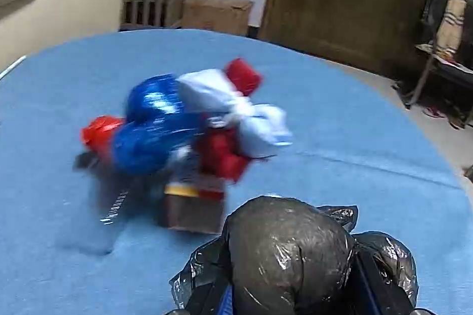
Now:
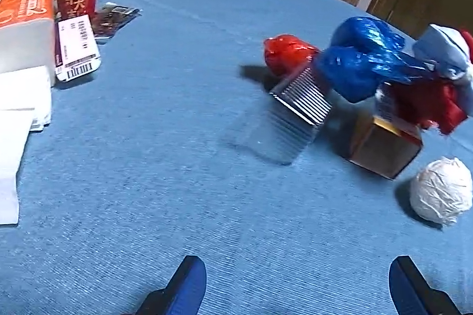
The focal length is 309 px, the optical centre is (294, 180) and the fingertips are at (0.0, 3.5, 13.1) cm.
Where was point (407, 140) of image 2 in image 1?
[208, 198]
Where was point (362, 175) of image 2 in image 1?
[184, 239]
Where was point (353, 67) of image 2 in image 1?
[130, 147]
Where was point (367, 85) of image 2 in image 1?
[144, 162]
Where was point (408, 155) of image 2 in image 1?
[216, 211]
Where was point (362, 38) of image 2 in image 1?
[142, 109]
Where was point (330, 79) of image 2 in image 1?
[117, 164]
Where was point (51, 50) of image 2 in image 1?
out of view
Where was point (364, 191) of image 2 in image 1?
[186, 257]
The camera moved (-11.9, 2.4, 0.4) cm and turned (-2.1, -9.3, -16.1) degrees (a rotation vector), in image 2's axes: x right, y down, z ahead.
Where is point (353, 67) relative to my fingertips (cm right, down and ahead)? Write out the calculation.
In image 1: (130, 147)
Lens distortion: too large to triangulate
Depth by eye ~ 21.3 cm
Right of the camera ~ 4.3 cm
Down from the camera ~ -8.3 cm
Offset = (right, down, depth) - fingertips = (4.3, -8.3, 21.3) - (0.0, 3.5, 13.1) = (4.3, -11.8, 8.2) cm
Between the fingers? no
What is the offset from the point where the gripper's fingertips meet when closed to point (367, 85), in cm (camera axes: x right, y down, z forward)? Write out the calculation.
In image 1: (144, 162)
Lens distortion: too large to triangulate
Depth by eye ~ 21.8 cm
Right of the camera ~ 5.4 cm
Down from the camera ~ -7.1 cm
Offset = (right, down, depth) - fingertips = (5.4, -7.1, 21.8) - (0.0, 3.5, 13.1) = (5.4, -10.6, 8.7) cm
Between the fingers? no
